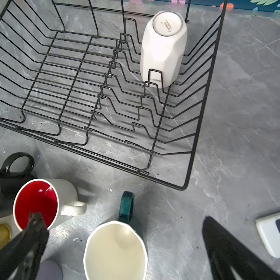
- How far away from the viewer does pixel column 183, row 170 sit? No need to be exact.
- Looks like 13 in.
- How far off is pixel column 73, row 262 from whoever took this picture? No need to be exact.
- I'd estimate 12 in.
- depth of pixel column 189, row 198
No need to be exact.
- About 13 in.
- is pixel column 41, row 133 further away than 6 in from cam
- yes
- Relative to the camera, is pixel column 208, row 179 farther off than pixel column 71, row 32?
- no
